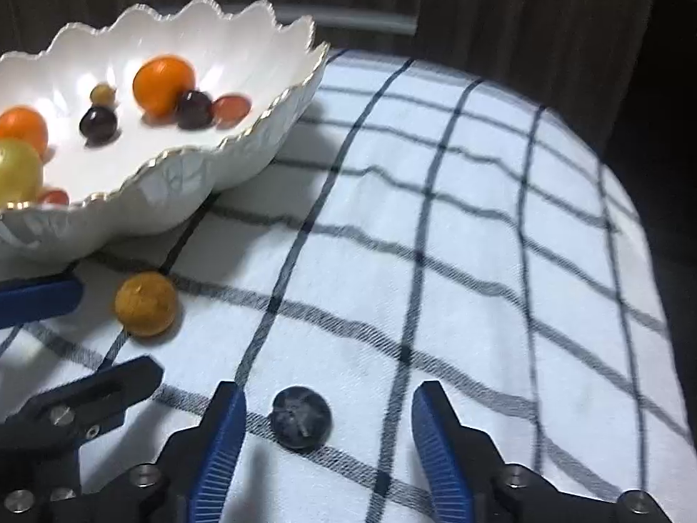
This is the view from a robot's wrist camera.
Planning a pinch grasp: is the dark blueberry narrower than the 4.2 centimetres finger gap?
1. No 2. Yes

2

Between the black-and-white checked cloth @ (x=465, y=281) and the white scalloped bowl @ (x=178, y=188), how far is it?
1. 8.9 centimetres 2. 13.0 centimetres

2

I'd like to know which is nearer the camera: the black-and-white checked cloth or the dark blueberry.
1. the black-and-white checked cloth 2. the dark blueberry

2

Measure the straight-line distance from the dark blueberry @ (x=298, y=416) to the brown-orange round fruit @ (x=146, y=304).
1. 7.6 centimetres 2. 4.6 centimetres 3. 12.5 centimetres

1

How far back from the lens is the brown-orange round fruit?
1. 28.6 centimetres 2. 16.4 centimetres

2

